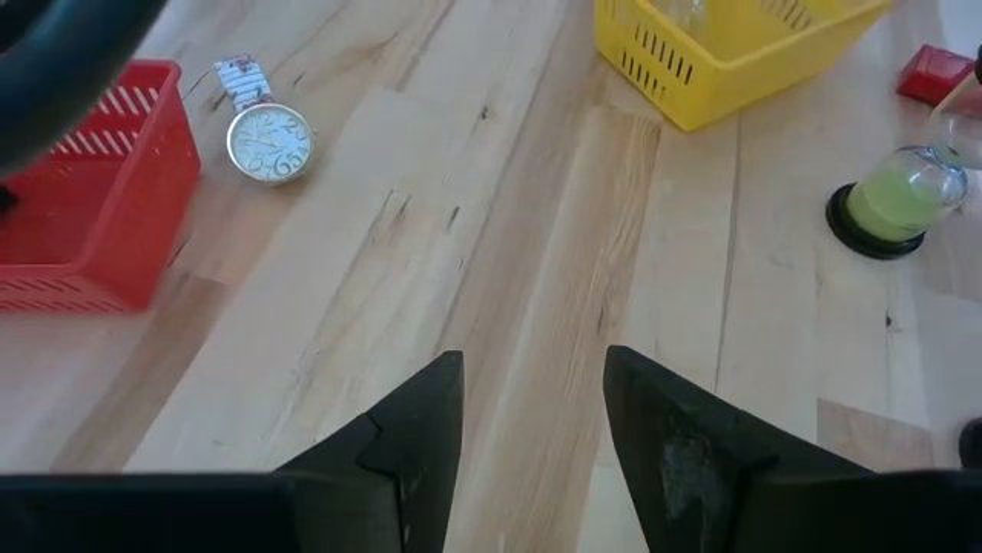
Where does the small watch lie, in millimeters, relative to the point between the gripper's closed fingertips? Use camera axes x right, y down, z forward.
[-123, -92, 140]
